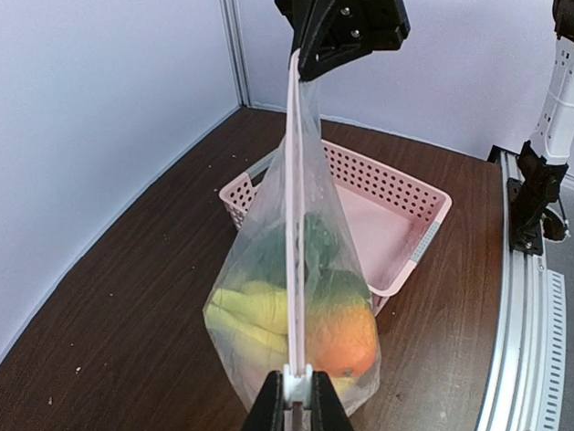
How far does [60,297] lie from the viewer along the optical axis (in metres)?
0.45

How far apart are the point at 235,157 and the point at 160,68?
0.27 meters

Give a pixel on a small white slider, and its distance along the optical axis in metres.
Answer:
(296, 383), 0.084 metres

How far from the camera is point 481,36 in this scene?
47.7 cm

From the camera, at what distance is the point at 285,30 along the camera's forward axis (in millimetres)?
678

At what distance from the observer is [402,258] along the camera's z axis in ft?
1.44

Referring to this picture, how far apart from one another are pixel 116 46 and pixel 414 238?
648mm

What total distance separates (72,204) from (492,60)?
90.2 centimetres

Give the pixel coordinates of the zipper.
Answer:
(291, 226)

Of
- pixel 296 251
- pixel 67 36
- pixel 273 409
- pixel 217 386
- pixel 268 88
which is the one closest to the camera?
pixel 273 409

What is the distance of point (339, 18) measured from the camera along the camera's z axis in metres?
0.20

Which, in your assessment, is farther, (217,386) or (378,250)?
(378,250)

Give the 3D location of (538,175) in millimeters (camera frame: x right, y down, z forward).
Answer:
(401, -67, 373)

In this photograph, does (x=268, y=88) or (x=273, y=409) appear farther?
(x=268, y=88)

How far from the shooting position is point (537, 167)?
374 millimetres

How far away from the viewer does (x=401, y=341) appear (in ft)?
1.17

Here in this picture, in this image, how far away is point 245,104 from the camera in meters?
0.88

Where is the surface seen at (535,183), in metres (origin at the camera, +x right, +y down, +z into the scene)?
(0.404, -0.055, 0.386)

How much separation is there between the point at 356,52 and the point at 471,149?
0.60 meters
